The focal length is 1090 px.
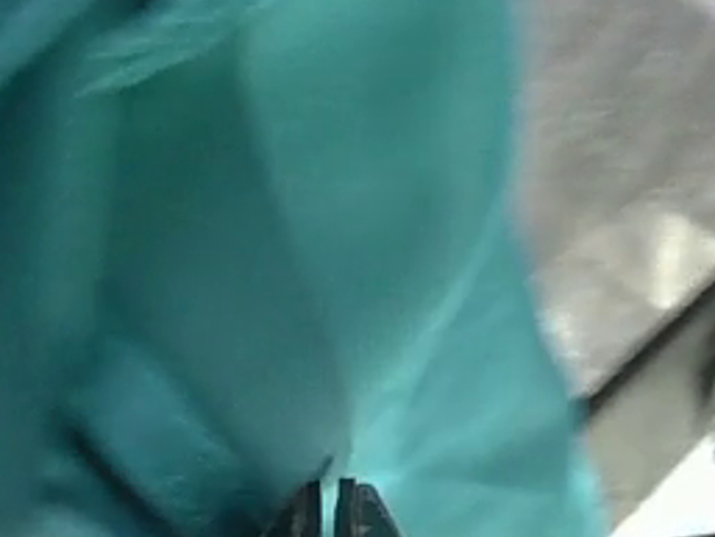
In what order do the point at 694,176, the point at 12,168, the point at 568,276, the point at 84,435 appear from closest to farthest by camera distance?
the point at 12,168
the point at 84,435
the point at 568,276
the point at 694,176

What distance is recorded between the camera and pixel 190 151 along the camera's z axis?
0.127m

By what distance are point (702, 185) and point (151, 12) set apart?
0.643ft

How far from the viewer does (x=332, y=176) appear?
5.67 inches

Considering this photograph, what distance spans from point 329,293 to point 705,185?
152 mm

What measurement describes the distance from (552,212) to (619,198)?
27 millimetres

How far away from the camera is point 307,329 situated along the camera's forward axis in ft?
0.484

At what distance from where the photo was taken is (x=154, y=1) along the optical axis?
0.331 feet

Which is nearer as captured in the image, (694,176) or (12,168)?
(12,168)

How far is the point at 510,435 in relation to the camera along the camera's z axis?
20.1cm

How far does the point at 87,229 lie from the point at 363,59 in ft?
0.145

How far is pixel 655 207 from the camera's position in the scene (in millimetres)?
252

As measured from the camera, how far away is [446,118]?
15.4 centimetres

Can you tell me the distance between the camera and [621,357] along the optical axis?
0.301 meters

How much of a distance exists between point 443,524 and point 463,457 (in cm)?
1.3

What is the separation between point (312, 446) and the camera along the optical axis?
15.2 centimetres

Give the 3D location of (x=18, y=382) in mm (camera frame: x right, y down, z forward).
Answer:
(-36, 12, 114)

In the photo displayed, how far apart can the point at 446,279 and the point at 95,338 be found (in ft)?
0.185

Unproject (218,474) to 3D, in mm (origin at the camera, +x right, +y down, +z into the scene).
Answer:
(-18, 27, 142)

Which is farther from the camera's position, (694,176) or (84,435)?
(694,176)

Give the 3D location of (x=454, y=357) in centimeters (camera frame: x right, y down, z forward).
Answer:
(1.7, 1.5, 18.6)

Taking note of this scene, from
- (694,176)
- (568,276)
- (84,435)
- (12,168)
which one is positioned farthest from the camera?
(694,176)
